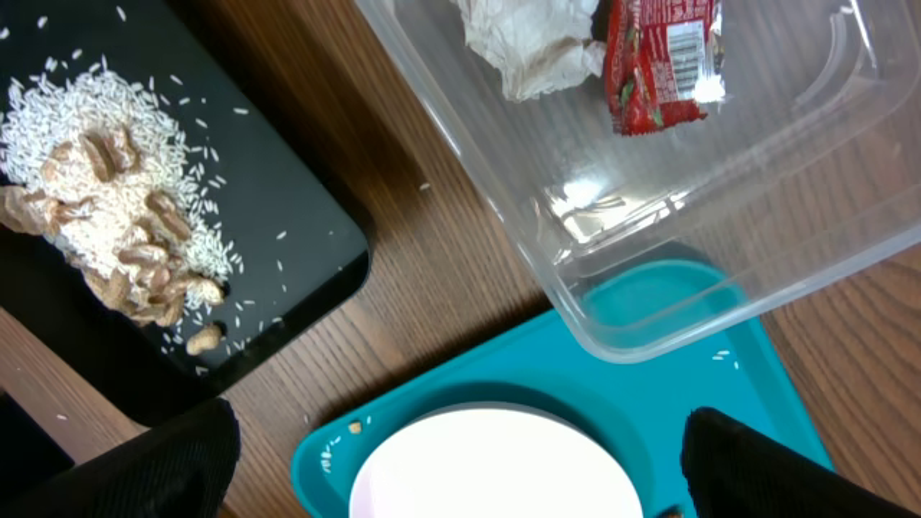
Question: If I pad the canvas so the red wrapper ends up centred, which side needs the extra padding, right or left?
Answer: right

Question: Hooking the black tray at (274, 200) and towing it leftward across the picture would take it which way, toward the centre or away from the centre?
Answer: away from the centre

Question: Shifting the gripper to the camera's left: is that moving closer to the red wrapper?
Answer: no

